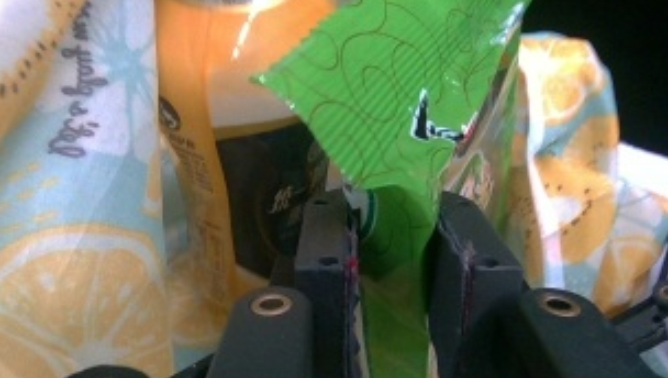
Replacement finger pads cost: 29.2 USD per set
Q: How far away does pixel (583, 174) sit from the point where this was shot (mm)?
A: 184 millimeters
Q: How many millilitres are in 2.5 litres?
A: 2.5 litres is 2500 millilitres.
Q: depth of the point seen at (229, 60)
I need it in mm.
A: 112 millimeters
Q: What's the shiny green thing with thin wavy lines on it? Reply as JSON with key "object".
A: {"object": "packet"}
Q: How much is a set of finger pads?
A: 29.2 USD per set
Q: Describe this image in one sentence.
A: A black two-jaw gripper is around a shiny green packet, with an orange package and citrus-print material behind it.
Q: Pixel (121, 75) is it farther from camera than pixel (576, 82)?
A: No
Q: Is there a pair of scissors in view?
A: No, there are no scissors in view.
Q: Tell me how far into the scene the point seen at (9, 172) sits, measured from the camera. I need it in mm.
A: 76 millimeters
